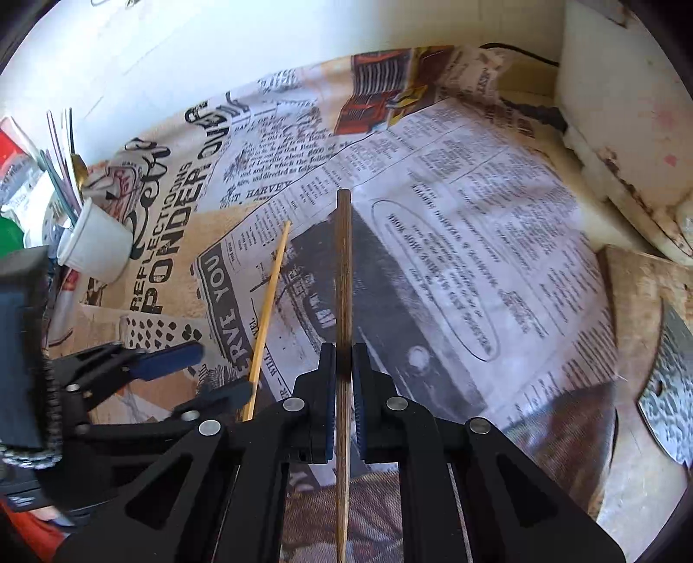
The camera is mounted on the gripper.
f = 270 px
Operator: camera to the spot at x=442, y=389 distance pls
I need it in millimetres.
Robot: It's 136 millimetres away.
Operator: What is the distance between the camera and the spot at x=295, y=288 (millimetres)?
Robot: Looks like 182 millimetres.
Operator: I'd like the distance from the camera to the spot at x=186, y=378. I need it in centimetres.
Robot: Approximately 18.4 centimetres.
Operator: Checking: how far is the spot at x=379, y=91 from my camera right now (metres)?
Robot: I'd say 0.247 metres.
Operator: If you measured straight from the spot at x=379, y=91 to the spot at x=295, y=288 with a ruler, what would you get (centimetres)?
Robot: That's roughly 24.7 centimetres.
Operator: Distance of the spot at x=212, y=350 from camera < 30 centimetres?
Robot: Yes
